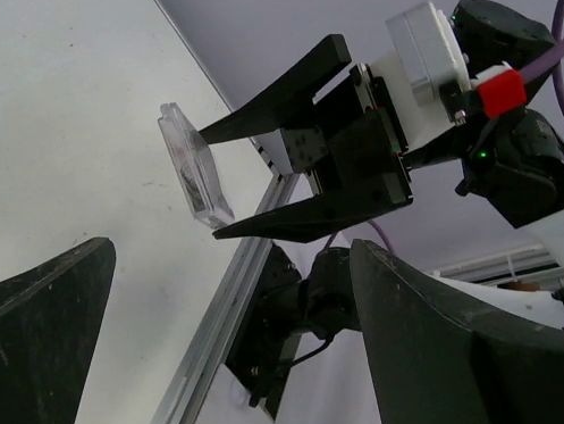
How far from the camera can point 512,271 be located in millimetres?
730

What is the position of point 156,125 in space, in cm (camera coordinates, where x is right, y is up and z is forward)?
(-14.8, 10.1, 50.8)

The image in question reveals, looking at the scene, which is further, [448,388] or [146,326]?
[146,326]

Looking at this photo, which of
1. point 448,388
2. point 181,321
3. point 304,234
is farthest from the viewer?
point 181,321

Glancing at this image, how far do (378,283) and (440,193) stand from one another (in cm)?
66.6

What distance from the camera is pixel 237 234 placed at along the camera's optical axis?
0.295 m

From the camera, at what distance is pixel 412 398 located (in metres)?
0.096

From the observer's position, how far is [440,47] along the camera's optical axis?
0.221 meters

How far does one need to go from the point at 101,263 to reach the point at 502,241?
76.4 cm

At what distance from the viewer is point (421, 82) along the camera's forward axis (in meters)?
0.225

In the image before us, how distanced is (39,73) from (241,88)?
1.162ft

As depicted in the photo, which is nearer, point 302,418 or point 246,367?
point 246,367

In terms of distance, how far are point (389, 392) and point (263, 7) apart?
0.614 m

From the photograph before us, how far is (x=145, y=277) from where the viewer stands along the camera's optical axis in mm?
427

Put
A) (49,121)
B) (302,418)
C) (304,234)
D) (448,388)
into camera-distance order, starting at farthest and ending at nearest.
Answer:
(302,418), (49,121), (304,234), (448,388)

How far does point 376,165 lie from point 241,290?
1.025 feet

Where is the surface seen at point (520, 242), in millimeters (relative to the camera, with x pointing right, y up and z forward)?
(390, -50, 765)

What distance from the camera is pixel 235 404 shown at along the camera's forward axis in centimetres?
47.6

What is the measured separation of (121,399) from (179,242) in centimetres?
17.1

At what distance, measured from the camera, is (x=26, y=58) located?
0.385 meters

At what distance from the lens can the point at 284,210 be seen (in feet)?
0.953

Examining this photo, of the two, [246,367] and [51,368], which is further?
[246,367]

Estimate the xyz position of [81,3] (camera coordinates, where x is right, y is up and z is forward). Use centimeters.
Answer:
(-22.1, 22.9, 46.5)
